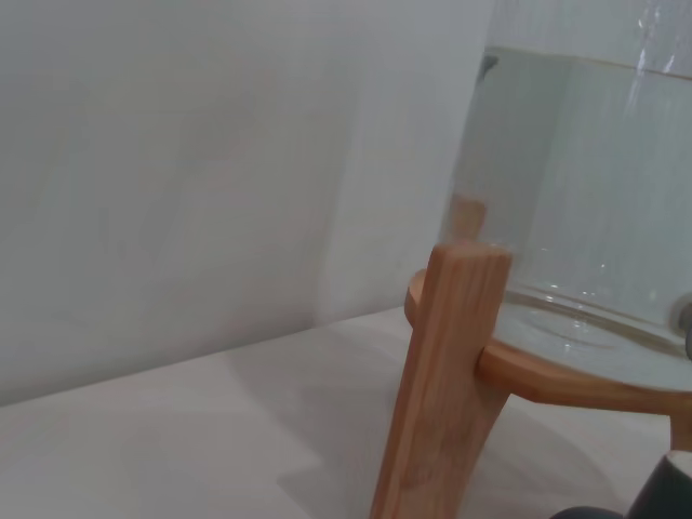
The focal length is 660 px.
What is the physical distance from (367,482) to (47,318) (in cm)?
17.7

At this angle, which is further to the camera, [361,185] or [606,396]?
[361,185]

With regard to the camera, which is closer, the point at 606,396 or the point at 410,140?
the point at 606,396

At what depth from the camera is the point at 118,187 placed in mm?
321

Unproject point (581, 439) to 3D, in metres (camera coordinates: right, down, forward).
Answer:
(0.153, 0.112, 0.419)

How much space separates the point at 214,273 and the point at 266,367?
0.073m

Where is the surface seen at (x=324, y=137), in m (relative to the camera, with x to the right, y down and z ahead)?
(-0.009, -0.079, 0.415)

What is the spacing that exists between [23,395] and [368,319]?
272 millimetres

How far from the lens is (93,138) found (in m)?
0.300

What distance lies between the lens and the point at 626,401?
0.251 meters

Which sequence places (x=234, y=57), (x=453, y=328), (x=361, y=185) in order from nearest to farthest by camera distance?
(x=453, y=328)
(x=234, y=57)
(x=361, y=185)

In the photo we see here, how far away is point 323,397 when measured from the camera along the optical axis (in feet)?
1.322

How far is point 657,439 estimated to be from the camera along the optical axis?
1.452ft

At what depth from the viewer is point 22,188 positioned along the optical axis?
0.940 feet

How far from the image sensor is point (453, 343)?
0.247 metres

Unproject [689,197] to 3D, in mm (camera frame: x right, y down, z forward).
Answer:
(124, -23, 236)

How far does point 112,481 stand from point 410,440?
138mm

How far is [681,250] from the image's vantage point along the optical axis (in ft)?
0.795

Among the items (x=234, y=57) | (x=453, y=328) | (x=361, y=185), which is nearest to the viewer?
(x=453, y=328)

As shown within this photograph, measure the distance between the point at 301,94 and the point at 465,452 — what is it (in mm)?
218

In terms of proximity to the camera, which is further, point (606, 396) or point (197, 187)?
point (197, 187)

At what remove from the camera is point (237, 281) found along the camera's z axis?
0.414 meters

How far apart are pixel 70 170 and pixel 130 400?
130 millimetres
